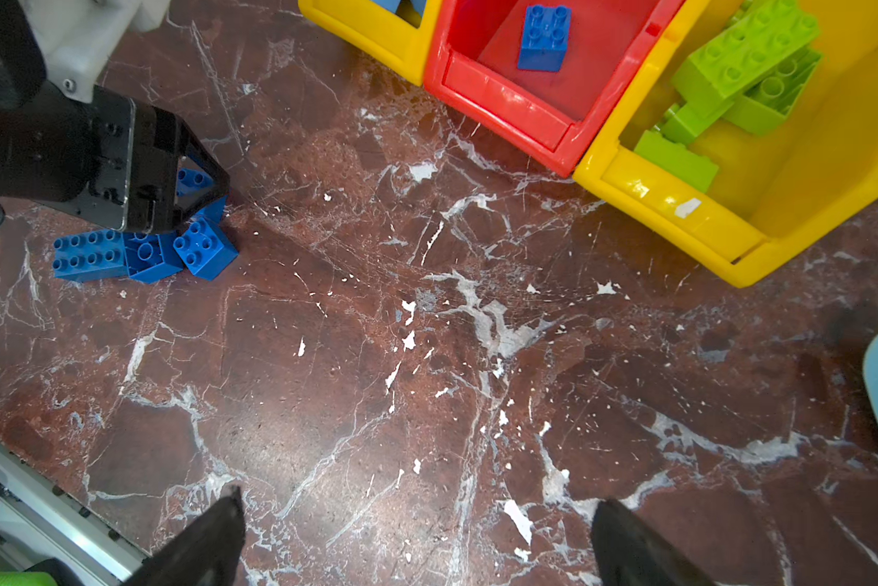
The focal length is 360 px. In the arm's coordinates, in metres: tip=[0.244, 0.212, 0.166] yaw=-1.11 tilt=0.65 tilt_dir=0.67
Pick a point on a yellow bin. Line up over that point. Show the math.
Yellow bin: at (798, 177)
Where the gripper would land: (444, 428)
Gap right in the picture ≈ 0.217 m
Gap up in the picture ≈ 0.143 m
Picture right, in the arm's axes = (cos(yaw), sin(yaw)) = (cos(-1.11), sin(-1.11)) = (0.445, -0.896)
Picture up, in the arm's axes = (-sin(yaw), cos(yaw)) = (0.896, 0.445)
Move = gap right · picture right + gap up · picture up = 0.217 · (0.445, -0.896) + 0.143 · (0.896, 0.445) = (0.225, -0.131) m
Target = tip + move = (0.244, 0.212) + (0.225, -0.131) = (0.469, 0.081) m
Length of the move = √(0.225² + (-0.131)²) = 0.260 m
Lined up already (within 0.02 m)? 0.260 ≥ 0.02, so no
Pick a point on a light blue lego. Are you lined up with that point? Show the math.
Light blue lego: at (546, 22)
Where the gripper would land: (444, 428)
Gap right in the picture ≈ 0.080 m
Gap up in the picture ≈ 0.266 m
Picture right, in the arm's axes = (cos(yaw), sin(yaw)) = (cos(-1.11), sin(-1.11)) = (0.445, -0.896)
Picture up, in the arm's axes = (-sin(yaw), cos(yaw)) = (0.896, 0.445)
Move = gap right · picture right + gap up · picture up = 0.080 · (0.445, -0.896) + 0.266 · (0.896, 0.445) = (0.274, 0.047) m
Target = tip + move = (0.244, 0.212) + (0.274, 0.047) = (0.518, 0.259) m
Length of the move = √(0.274² + 0.047²) = 0.278 m
Lined up (within 0.02 m)? 0.278 ≥ 0.02, so no
